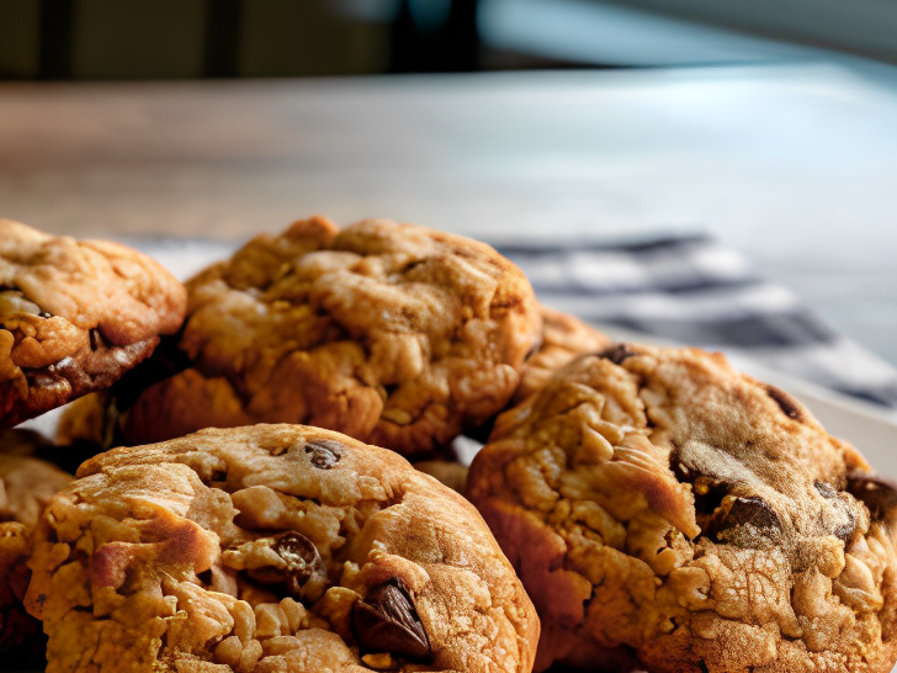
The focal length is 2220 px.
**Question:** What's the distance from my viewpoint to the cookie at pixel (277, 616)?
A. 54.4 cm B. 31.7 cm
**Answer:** B

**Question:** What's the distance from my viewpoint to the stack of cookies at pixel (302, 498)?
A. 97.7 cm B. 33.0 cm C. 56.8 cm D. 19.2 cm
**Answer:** B

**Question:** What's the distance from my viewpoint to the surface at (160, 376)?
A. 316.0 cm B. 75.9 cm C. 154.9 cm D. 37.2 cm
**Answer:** D

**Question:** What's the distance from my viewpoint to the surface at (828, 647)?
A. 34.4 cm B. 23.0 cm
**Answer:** A

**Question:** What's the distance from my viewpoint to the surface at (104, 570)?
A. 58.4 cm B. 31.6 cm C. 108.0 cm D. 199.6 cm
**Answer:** B

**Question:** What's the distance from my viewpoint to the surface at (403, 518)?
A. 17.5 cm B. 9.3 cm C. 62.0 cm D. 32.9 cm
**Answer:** D

